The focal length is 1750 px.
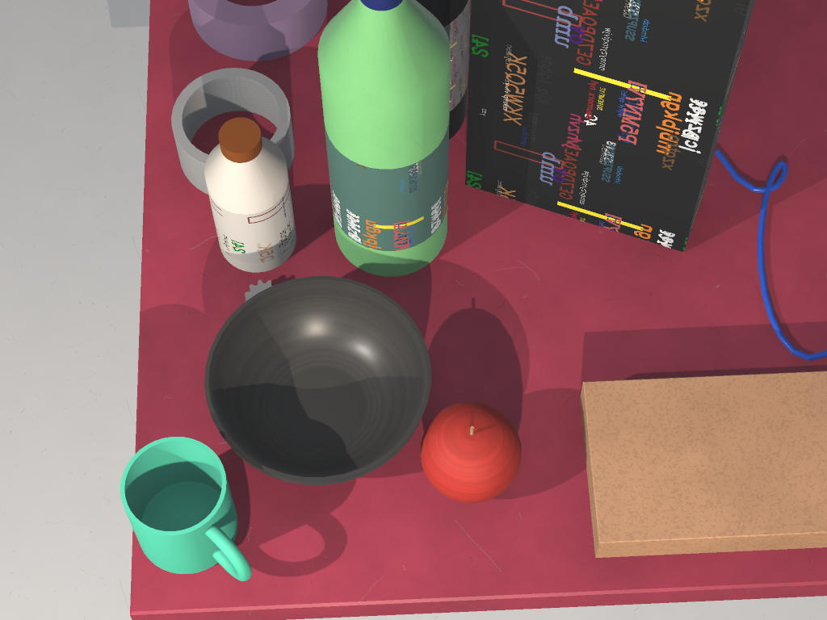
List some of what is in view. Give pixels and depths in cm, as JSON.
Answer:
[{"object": "mug", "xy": [179, 501], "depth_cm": 125.6}, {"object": "bottle", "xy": [250, 198], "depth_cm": 125.4}]

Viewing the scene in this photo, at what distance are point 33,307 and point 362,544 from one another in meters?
1.144

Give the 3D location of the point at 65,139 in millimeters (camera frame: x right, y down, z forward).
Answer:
(-477, -234, 2398)

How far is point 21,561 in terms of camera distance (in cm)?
211.7

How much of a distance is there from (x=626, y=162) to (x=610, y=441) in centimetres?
20.4

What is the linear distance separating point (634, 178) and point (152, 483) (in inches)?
16.31

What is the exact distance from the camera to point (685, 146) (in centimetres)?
122.9

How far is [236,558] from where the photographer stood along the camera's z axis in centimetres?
117.3

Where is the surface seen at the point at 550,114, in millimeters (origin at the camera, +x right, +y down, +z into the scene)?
(98, -141, 1254)

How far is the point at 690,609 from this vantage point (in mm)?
2082

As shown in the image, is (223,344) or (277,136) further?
(277,136)

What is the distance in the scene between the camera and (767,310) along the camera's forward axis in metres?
1.323

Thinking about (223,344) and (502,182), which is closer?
(223,344)

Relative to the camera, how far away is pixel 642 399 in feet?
4.133

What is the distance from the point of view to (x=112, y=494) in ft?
7.075

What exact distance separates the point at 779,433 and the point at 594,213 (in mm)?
227

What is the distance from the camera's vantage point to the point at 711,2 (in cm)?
108.6
